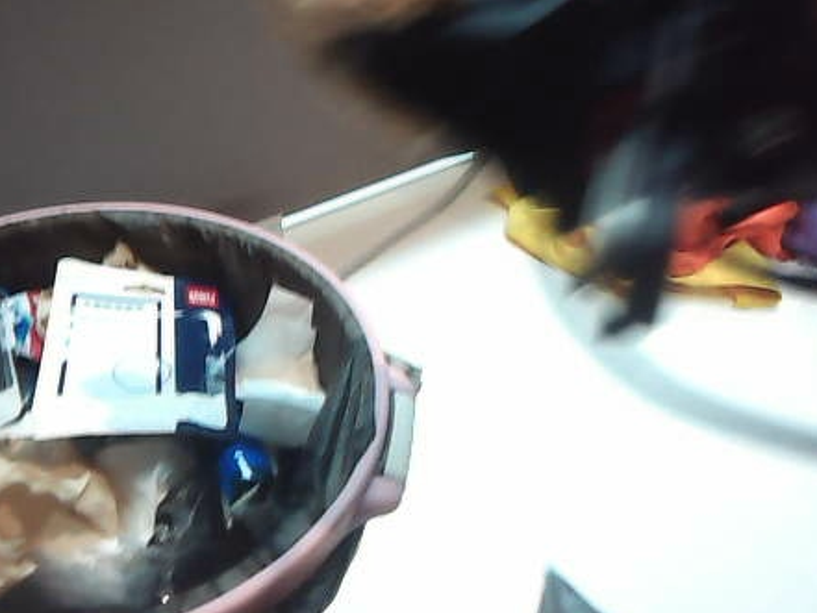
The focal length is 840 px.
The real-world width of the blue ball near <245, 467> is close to 2.3 cm.
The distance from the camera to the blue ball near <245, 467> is 33.4 cm.
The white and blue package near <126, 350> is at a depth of 37.0 cm.
